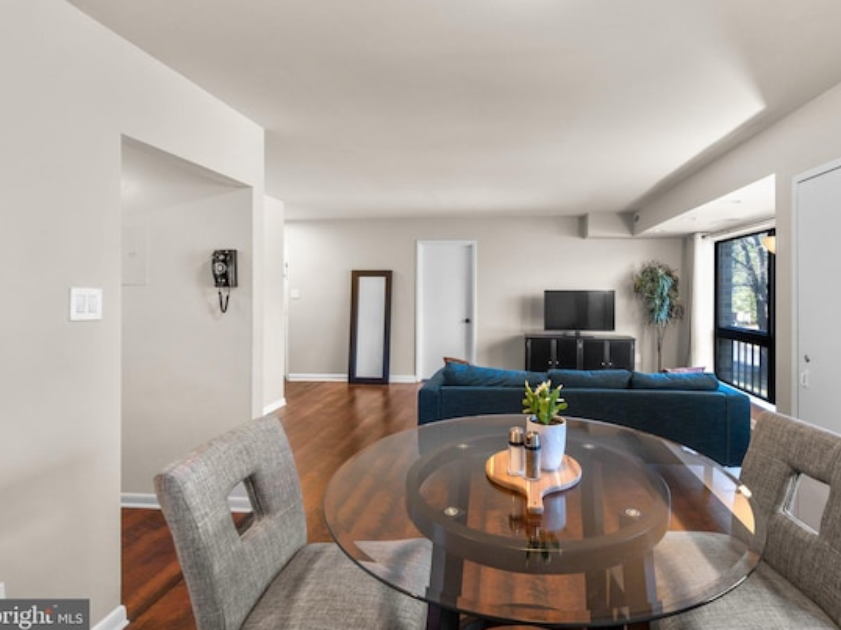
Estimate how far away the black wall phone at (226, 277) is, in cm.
260.2
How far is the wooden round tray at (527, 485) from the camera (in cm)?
134.9
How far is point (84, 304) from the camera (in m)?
1.60
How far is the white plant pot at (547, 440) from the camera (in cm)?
140.6
